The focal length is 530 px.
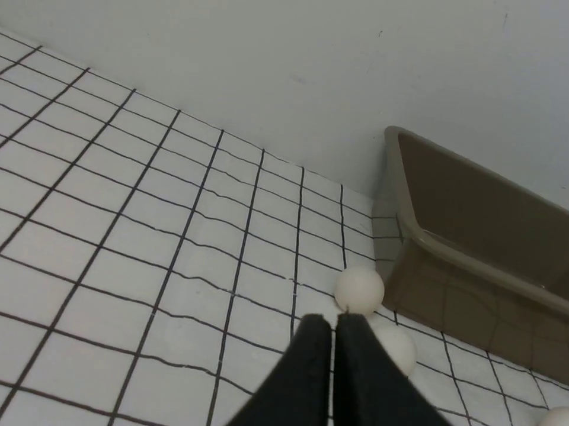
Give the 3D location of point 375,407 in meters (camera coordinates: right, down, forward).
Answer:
(0.013, 0.029, 0.077)

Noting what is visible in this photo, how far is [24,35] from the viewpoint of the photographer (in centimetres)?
55.0

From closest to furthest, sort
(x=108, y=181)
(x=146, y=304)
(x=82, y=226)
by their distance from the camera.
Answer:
(x=146, y=304) → (x=82, y=226) → (x=108, y=181)

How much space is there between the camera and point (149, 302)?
0.35 m

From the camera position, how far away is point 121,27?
53.8cm

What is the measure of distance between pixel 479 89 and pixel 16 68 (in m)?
0.43

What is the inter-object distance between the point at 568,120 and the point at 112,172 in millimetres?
440

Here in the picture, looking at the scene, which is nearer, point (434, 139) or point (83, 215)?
point (83, 215)

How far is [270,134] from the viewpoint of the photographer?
582 mm

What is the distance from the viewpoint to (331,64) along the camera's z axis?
0.53m

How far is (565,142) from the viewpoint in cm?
54.4

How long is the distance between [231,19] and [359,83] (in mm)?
137

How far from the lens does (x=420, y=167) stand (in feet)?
1.81

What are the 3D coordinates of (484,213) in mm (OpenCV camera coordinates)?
(220, 0, 576)

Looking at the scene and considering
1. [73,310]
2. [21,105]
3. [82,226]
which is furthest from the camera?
[21,105]

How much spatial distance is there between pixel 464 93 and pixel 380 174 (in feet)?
0.41

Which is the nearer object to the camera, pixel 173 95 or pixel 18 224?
pixel 18 224

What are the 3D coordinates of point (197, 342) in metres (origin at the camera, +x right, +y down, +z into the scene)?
(-0.054, 0.081, 0.339)

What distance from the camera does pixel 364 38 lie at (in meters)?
0.51

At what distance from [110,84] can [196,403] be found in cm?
36.1

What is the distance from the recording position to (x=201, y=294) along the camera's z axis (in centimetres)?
37.4

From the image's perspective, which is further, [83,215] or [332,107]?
[332,107]

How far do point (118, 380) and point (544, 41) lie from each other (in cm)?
45.6
